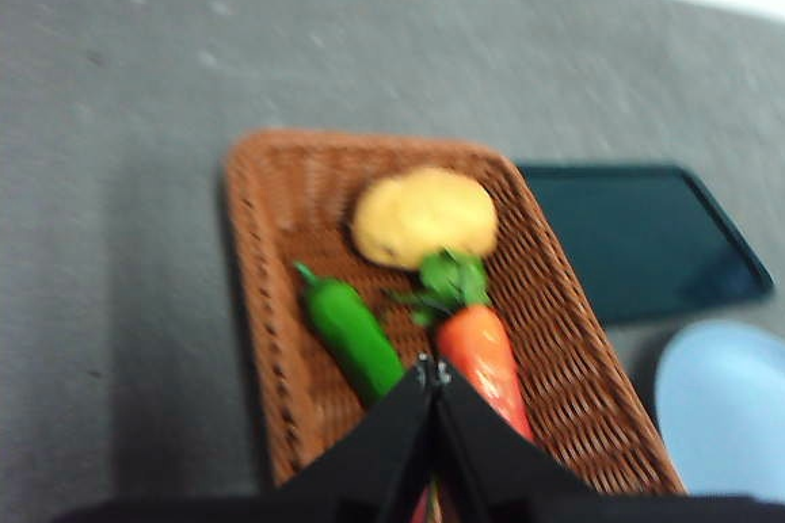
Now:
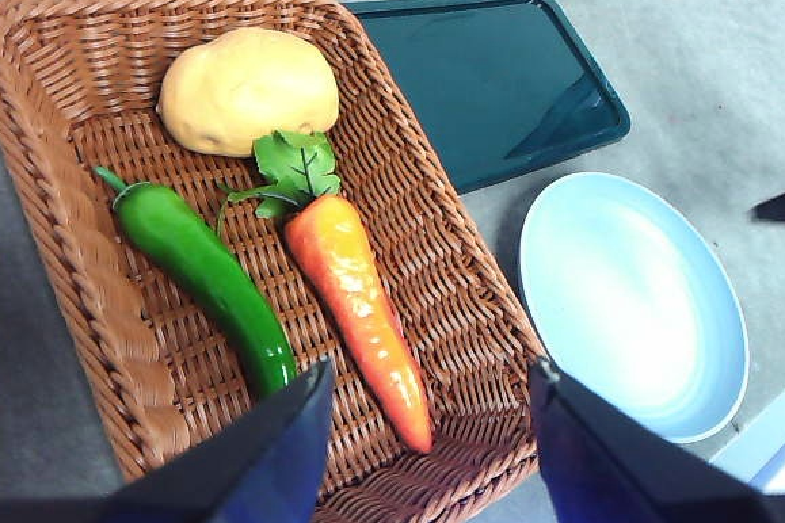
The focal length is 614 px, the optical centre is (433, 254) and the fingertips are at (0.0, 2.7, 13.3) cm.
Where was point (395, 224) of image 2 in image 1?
[535, 344]
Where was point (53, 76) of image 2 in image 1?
[279, 194]
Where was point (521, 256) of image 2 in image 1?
[657, 394]
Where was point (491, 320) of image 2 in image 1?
[626, 446]
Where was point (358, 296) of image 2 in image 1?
[497, 402]
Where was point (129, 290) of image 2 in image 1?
[302, 366]
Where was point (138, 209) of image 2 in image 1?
[323, 298]
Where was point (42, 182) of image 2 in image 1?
[262, 263]
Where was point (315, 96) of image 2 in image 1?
[477, 225]
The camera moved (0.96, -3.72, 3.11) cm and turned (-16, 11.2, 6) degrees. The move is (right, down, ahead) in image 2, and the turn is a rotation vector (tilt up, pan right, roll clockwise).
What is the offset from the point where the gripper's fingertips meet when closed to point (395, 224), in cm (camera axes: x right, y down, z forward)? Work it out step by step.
In image 1: (535, 344)
Lens distortion: small
With the camera's turn undone = (535, 344) rotated by (16, -11.2, -6) degrees = (413, 166)
Shift in y = 166 - 224 = -58 px
Pixels from centre = 166 - 254 = -88 px
Depth = (focal length · move down - pixels from centre · move ahead) / shift = (614 · (-3.72) - (-88) · 3.11) / (-58) = (-2284.08 - (-273.68)) / (-58) = -2010.4 / (-58) = 34.7 cm
Right of the camera = (x - centre x) · depth / focal length = (395 - 433) · 34.7 / 614 = -2.1 cm
Down from the camera = (y - centre y) · depth / focal length = (224 - 254) · 34.7 / 614 = -1.7 cm
Offset = (right, down, depth) - fingertips = (-2.1, -1.7, 34.7) - (0.0, 2.7, 13.3) = (-2.1, -4.4, 21.4) cm
If I closed now, would that point be between the fingertips? no
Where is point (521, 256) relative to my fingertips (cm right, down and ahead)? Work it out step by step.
In image 1: (657, 394)
Lens distortion: small
With the camera's turn undone = (657, 394) rotated by (16, -11.2, -6) degrees = (529, 201)
Shift in y = 201 - 256 = -55 px
Pixels from centre = 201 - 254 = -53 px
Depth = (focal length · move down - pixels from centre · move ahead) / shift = (614 · (-3.72) - (-53) · 3.11) / (-55) = (-2284.08 - (-164.83)) / (-55) = -2119.25 / (-55) = 38.5 cm
Right of the camera = (x - centre x) · depth / focal length = (521 - 433) · 38.5 / 614 = 5.5 cm
Down from the camera = (y - centre y) · depth / focal length = (256 - 254) · 38.5 / 614 = 0.1 cm
Offset = (right, down, depth) - fingertips = (5.5, 0.1, 38.5) - (0.0, 2.7, 13.3) = (5.5, -2.6, 25.2) cm
If I closed now, would that point be between the fingertips? no
